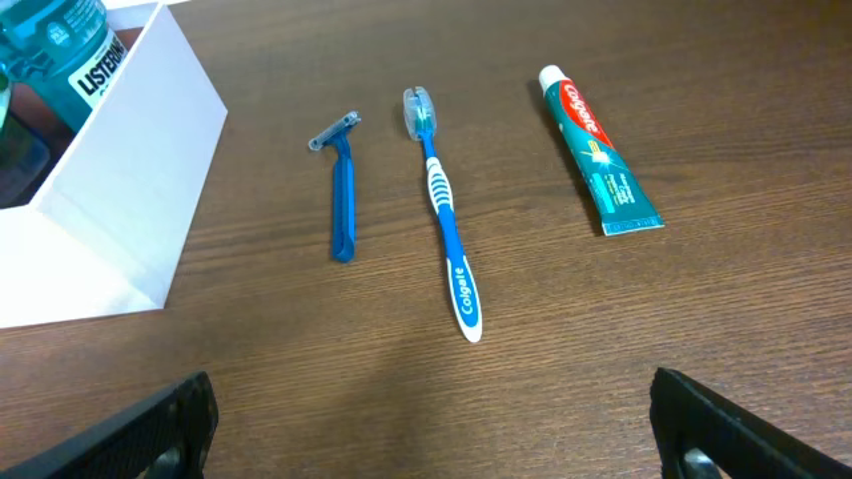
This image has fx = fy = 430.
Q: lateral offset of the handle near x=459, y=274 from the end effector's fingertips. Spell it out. twenty millimetres right
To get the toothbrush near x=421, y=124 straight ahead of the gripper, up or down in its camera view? up
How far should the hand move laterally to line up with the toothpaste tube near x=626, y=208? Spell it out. one hundred fifteen millimetres right
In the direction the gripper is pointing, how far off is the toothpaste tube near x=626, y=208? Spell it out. one hundred fifty-eight millimetres
